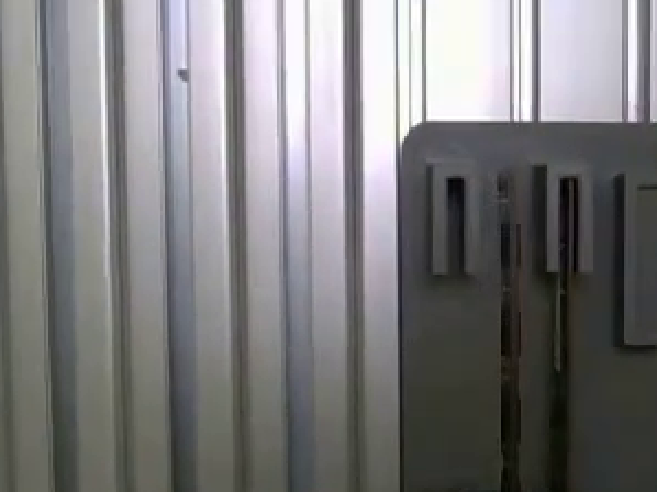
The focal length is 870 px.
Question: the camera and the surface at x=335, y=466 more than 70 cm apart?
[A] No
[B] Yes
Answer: A

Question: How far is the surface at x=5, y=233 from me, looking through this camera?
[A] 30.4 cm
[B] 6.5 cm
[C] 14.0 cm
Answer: A

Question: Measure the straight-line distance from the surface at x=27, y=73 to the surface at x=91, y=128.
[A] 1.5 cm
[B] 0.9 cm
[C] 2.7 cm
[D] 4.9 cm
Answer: C

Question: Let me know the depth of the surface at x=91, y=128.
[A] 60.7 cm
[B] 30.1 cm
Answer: B

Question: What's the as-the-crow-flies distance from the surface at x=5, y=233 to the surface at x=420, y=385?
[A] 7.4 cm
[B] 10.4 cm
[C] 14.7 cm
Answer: C

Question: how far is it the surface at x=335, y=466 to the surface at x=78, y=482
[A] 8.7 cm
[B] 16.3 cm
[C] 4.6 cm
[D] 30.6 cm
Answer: A

